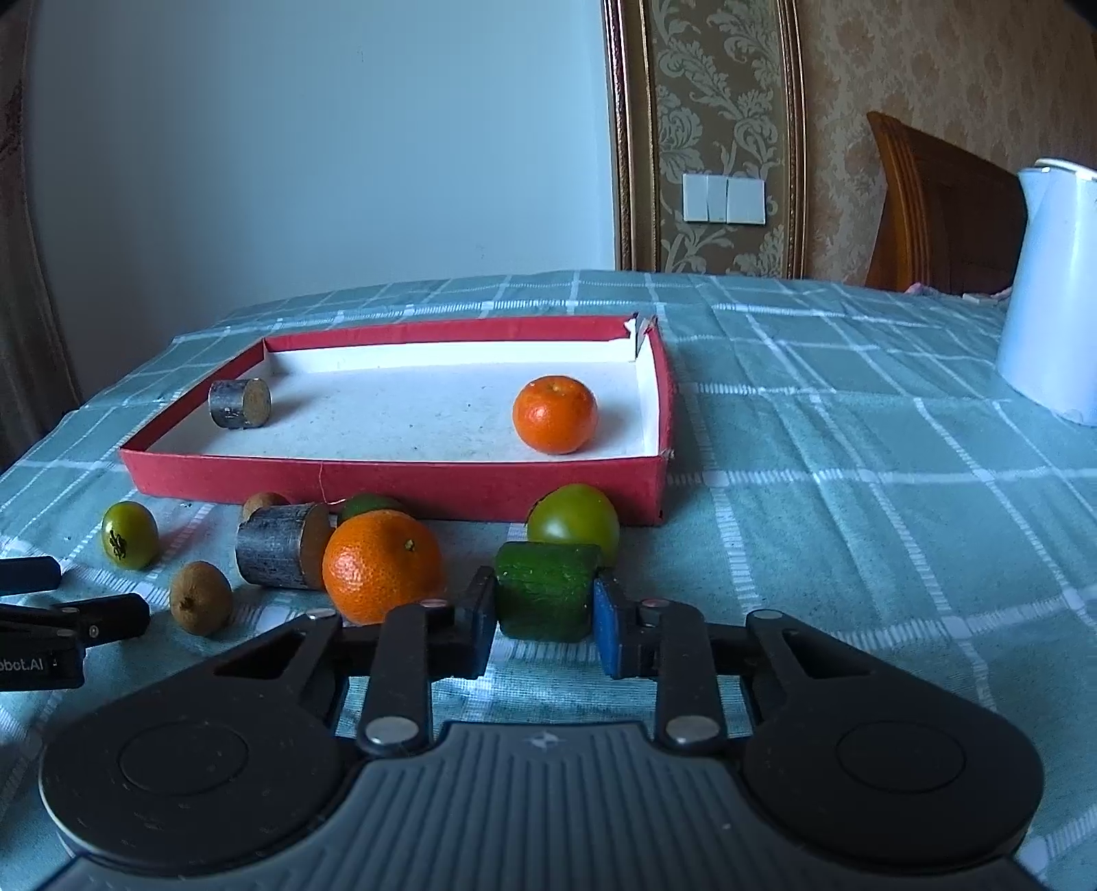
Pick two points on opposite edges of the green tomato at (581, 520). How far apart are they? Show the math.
Physical span ≈ 3.3 cm
Edge pixels: (535, 505), (619, 533)
Apparent span = sqrt((619 - 535)^2 + (533 - 505)^2) = 89 px
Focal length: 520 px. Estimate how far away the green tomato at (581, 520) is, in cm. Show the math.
Depth = focal length * physical span / apparent span = 520 * 3.3 / 89 = 19.3 cm
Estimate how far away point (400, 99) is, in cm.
71.7
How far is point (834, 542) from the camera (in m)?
0.197
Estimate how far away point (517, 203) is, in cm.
84.8
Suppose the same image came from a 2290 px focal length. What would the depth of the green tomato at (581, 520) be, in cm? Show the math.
Depth = focal length * physical span / apparent span = 2290 * 3.3 / 89 = 84.9 cm
